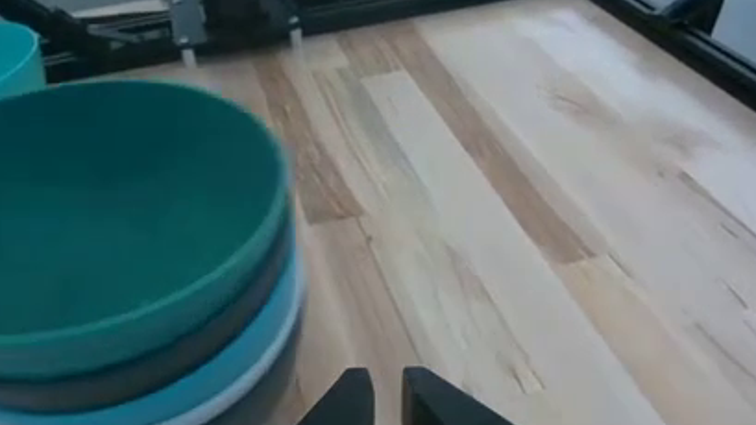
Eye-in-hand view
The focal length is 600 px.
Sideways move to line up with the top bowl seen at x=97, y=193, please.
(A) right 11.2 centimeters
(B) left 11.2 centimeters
(B) left 11.2 centimeters
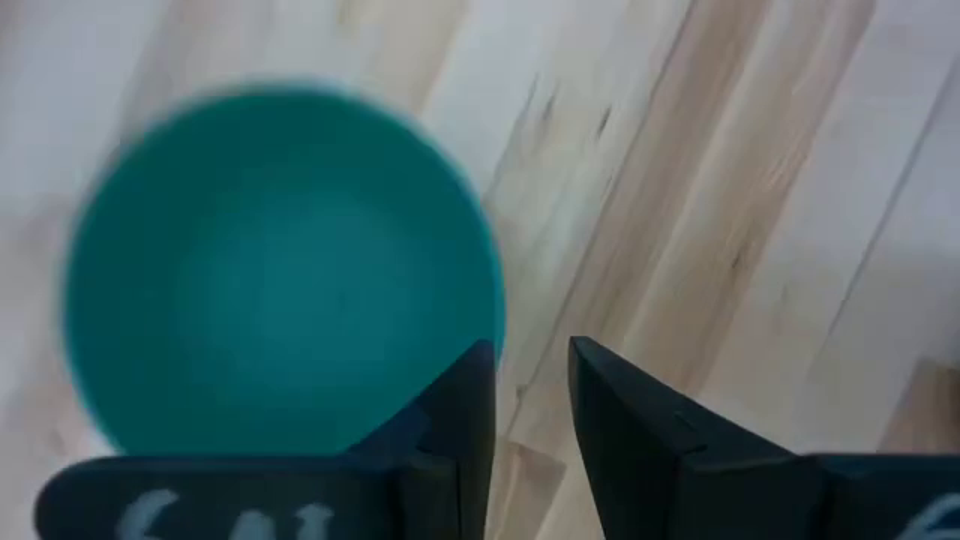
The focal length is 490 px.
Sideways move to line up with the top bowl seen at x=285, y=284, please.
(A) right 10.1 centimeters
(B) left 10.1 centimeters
(B) left 10.1 centimeters
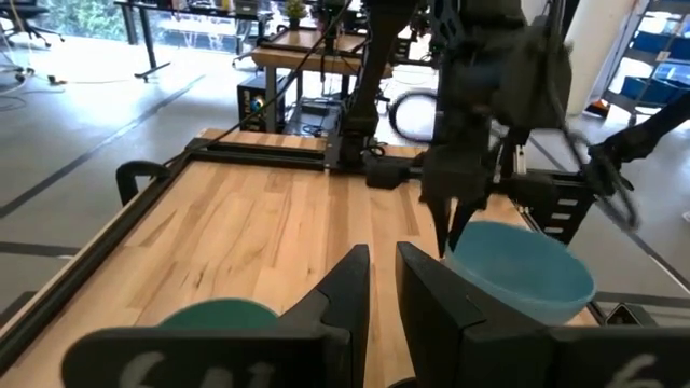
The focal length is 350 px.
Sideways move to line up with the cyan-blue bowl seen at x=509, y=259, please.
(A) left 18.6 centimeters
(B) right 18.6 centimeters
(B) right 18.6 centimeters
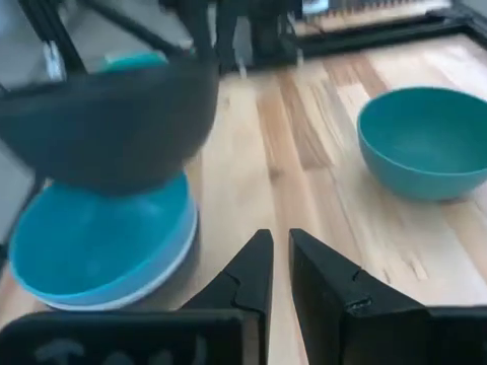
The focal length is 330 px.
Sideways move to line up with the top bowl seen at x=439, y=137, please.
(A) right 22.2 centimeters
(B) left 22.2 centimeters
(A) right 22.2 centimeters
